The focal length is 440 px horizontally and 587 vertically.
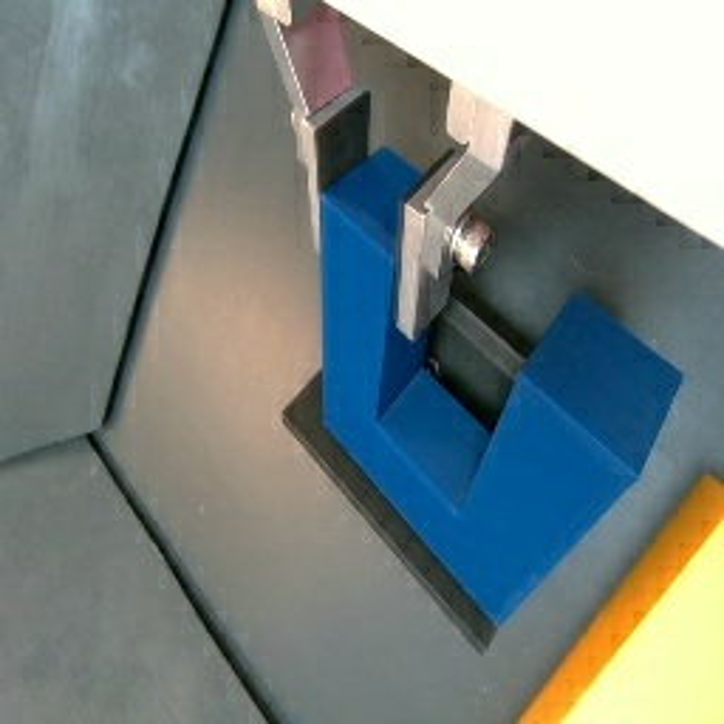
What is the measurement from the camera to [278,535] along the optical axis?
0.884ft

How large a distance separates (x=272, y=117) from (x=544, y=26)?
0.702ft

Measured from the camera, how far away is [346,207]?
0.132 meters

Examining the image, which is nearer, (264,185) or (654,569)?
(654,569)

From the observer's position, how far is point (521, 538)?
0.132 m

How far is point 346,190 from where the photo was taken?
0.135 m

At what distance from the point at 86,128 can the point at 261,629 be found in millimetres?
257

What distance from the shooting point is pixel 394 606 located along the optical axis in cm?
23.6

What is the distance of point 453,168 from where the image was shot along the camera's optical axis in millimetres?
112

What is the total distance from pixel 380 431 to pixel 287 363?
10.3 centimetres

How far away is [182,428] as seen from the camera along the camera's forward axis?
0.303 m

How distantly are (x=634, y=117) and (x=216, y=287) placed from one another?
0.834 feet

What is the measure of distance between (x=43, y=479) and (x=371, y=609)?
10.41 inches

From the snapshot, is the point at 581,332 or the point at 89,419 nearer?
the point at 581,332

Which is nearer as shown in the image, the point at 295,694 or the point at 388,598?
the point at 388,598

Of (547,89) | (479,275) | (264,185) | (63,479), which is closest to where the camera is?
(547,89)

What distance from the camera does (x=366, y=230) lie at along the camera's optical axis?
0.420 feet

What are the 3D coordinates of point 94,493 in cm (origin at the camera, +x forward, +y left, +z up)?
(32.9, 19.5, -7.5)

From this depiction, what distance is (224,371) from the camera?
0.926 feet

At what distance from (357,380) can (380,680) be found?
0.149m

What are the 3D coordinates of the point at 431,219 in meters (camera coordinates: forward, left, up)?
(0.108, -0.019, 0.026)

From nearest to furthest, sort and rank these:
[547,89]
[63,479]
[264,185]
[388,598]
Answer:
1. [547,89]
2. [388,598]
3. [264,185]
4. [63,479]

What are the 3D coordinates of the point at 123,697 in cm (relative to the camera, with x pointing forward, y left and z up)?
(27.7, 14.6, -16.0)
